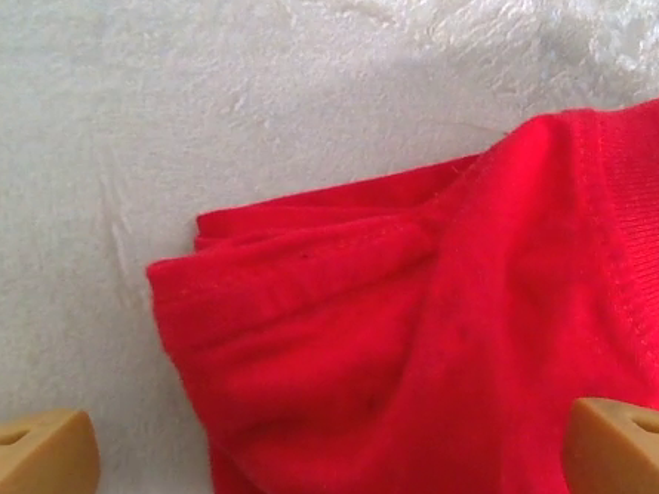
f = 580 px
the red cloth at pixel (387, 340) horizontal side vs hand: right
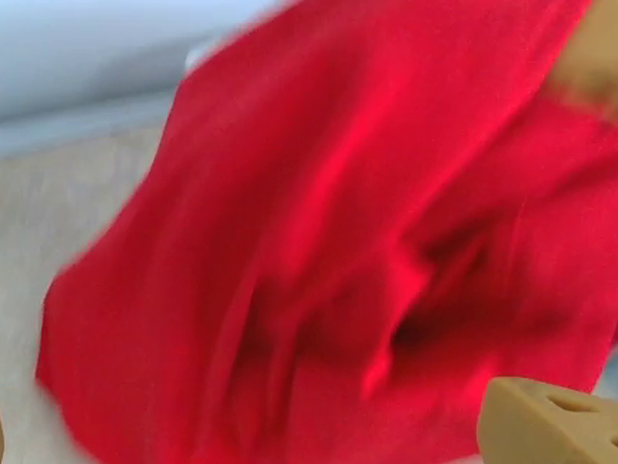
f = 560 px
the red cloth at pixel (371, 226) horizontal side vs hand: right
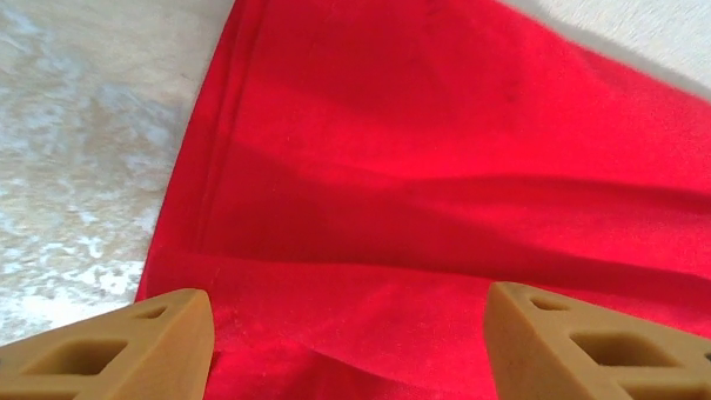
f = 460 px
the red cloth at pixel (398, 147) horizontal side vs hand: right
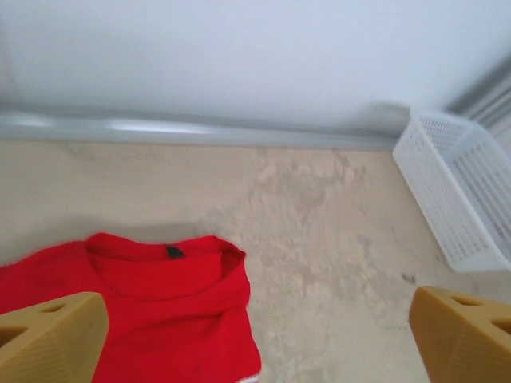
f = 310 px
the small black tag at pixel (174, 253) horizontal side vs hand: left
